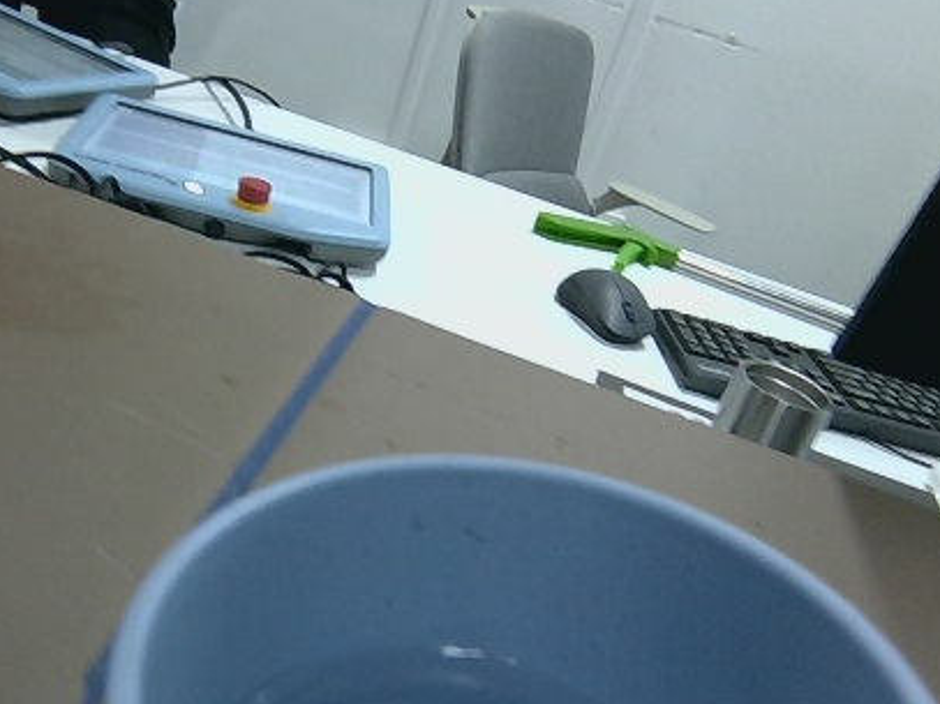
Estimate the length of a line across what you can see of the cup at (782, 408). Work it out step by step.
Real size ≈ 5.8 cm
Edges: (727, 388), (826, 424)
Size in pixels = √((826 - 727)² + (424 - 388)²) = 105 px
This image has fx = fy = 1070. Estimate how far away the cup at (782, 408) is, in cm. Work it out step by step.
Distance from the camera = focal length × real size / size in pixels = 1070 × 5.8 / 105 = 59.1 cm
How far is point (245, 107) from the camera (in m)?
1.228
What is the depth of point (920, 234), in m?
0.591
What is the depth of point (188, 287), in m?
0.574
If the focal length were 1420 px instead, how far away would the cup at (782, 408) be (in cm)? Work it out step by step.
Distance from the camera = focal length × real size / size in pixels = 1420 × 5.8 / 105 = 78.4 cm
